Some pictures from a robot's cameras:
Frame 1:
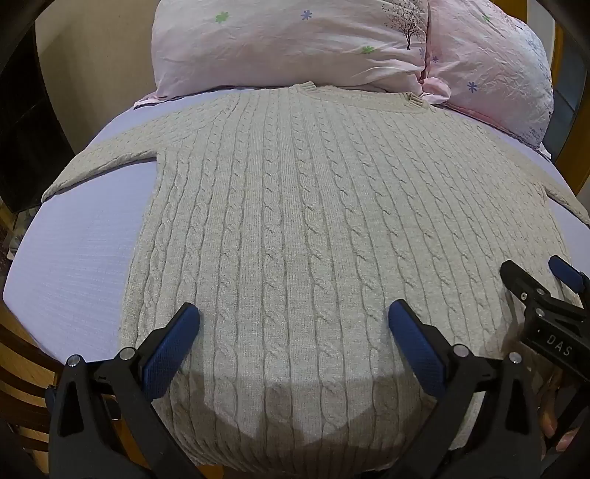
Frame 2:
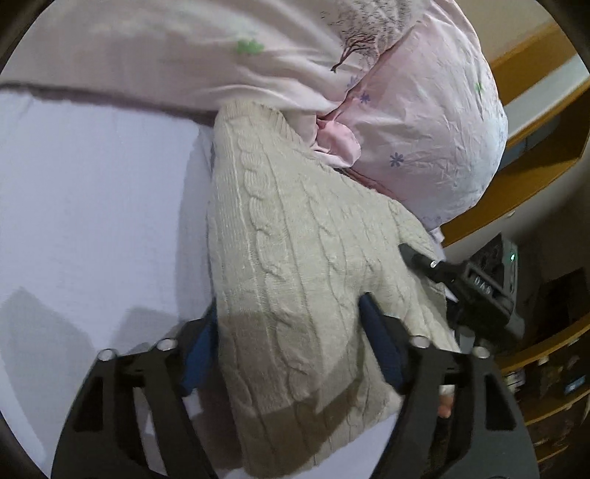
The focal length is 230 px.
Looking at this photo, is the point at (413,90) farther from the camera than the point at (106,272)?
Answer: yes
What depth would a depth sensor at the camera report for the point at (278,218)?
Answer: 10.4 cm or so.
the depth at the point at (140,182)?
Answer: Maybe 10.8 cm.
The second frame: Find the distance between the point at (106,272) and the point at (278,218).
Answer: Roughly 8.8 cm in a straight line.
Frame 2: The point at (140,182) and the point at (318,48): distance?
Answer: Looks like 18.9 cm.
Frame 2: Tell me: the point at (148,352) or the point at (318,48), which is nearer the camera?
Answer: Going with the point at (148,352).
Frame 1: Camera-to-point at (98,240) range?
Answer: Roughly 13.7 cm from the viewpoint.
